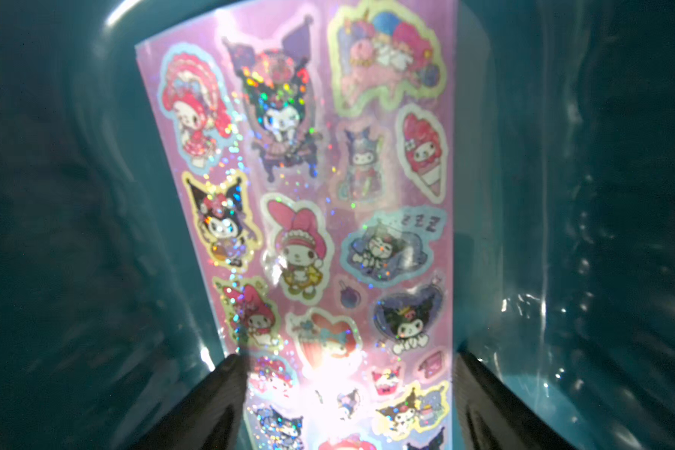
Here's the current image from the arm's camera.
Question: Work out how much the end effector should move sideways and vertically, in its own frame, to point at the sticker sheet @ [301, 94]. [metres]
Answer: left: 0.012 m / up: 0.086 m

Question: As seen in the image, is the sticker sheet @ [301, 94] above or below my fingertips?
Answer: above

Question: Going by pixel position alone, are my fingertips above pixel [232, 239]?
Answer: no

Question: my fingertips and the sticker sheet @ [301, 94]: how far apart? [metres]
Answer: 0.088 m

